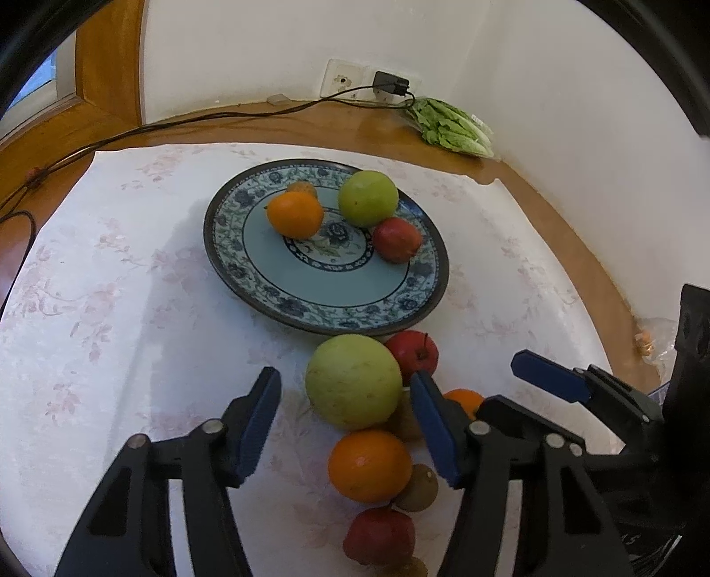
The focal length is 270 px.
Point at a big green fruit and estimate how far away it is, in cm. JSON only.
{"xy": [353, 377], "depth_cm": 10.3}
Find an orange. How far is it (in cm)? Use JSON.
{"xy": [368, 463], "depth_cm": 9.3}
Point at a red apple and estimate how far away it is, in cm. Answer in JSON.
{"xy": [415, 351], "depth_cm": 13.1}
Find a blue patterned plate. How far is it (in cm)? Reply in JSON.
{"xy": [329, 283], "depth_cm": 16.9}
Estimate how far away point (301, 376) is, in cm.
13.6
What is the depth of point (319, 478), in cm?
10.9
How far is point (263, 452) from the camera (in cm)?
11.0
